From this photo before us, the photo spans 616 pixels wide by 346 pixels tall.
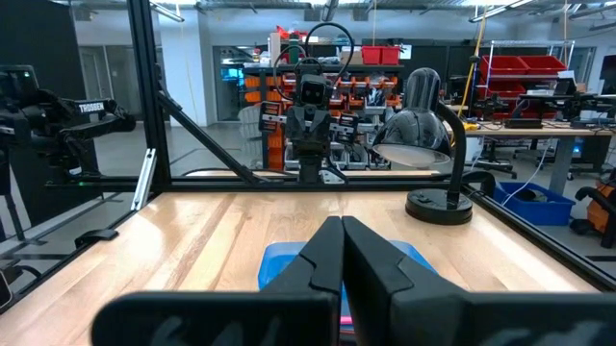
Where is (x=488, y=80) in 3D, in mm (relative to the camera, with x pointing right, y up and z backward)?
(1939, 1017, -3352)

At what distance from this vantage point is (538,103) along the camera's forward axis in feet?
10.331

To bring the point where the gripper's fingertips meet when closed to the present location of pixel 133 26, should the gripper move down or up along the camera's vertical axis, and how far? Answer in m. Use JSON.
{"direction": "up", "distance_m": 0.318}

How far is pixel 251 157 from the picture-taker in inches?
101.59

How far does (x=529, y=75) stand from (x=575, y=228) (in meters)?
1.906

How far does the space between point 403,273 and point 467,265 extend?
1.446 feet

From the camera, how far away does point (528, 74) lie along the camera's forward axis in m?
3.378

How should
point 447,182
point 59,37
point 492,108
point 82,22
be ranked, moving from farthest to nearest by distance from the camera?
point 82,22, point 492,108, point 59,37, point 447,182

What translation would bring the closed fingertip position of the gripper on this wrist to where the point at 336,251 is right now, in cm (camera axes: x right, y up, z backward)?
(-0.4, -0.1, 3.2)

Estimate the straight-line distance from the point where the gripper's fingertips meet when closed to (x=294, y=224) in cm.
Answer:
46.9

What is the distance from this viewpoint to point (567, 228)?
2.306m

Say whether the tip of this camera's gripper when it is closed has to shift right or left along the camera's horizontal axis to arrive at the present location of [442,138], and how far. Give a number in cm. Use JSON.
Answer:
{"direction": "right", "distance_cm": 19.7}

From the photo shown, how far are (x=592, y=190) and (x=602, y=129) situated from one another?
46.1 centimetres

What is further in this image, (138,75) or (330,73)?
(330,73)

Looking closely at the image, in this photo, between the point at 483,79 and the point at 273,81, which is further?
the point at 483,79

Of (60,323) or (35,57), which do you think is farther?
(35,57)

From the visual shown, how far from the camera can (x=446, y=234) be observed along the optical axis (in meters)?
0.528

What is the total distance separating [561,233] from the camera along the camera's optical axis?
2239mm

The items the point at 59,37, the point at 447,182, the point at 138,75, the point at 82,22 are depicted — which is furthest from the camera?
the point at 82,22

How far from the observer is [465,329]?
3.6 centimetres

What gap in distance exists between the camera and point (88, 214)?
242.8 centimetres

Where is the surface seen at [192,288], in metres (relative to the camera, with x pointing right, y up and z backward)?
(-0.147, -0.145, -0.392)

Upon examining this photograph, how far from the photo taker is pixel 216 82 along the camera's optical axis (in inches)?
189.76

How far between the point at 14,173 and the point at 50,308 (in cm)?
223.3

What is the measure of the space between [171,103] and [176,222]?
0.272 metres

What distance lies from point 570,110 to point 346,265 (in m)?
3.823

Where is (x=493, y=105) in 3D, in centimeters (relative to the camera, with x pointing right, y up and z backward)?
(161.9, 60.7, -272.7)
